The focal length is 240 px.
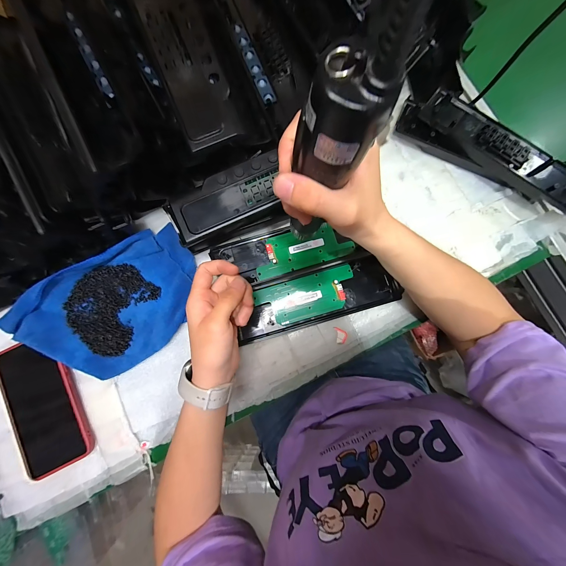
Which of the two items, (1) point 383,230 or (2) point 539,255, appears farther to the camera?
(2) point 539,255

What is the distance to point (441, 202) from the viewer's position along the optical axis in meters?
0.35

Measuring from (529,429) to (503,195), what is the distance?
322 mm

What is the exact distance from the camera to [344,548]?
19.4 cm

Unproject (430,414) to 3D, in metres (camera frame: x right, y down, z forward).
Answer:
(0.161, 0.143, 0.266)

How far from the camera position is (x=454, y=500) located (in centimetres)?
18.3

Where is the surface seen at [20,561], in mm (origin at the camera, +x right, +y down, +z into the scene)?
(-426, 452, 397)

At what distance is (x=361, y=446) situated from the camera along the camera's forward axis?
267 millimetres

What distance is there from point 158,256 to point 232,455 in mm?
930

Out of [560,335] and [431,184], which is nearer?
[431,184]

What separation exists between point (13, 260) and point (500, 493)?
1.658 feet

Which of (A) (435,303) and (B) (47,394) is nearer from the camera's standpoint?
(A) (435,303)

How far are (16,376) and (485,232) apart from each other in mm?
677

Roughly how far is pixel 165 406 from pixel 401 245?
0.34m

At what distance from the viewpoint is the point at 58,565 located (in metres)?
0.40

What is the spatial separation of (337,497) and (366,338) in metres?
0.17

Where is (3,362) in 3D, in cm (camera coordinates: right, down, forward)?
(-36.1, 10.3, 31.6)

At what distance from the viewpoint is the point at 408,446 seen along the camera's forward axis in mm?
237

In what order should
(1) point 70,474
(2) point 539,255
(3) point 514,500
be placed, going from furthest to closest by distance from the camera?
(2) point 539,255
(1) point 70,474
(3) point 514,500

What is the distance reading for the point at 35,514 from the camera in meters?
0.30

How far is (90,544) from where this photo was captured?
393 millimetres

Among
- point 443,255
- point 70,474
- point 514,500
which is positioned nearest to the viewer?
point 514,500

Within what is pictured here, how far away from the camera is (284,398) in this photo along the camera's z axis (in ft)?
1.65
